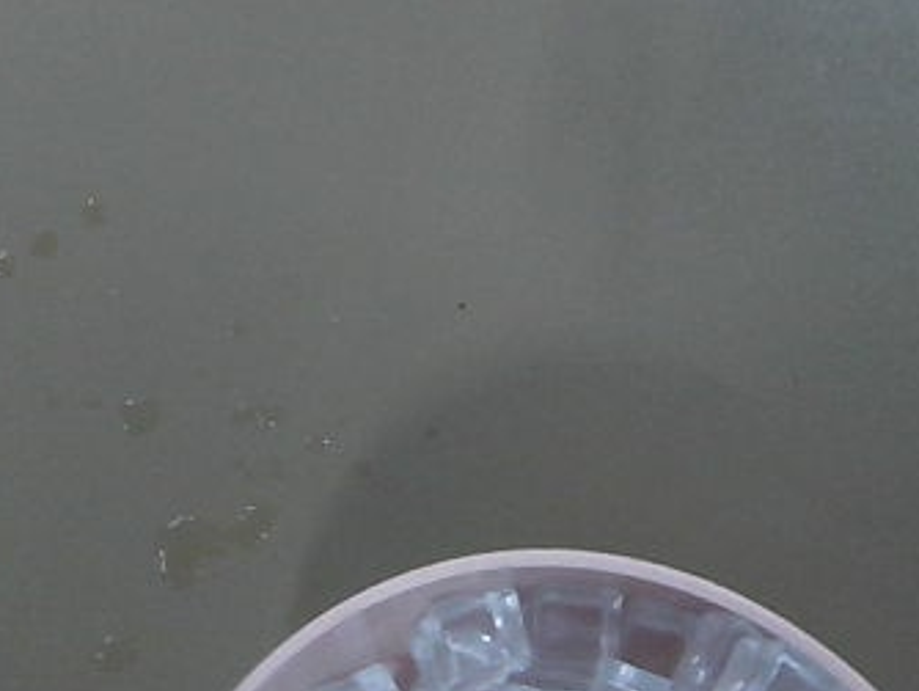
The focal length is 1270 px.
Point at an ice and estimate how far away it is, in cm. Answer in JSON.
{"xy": [469, 642], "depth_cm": 31.2}
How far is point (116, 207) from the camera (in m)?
0.419
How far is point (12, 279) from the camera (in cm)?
42.3
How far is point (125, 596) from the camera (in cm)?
39.9
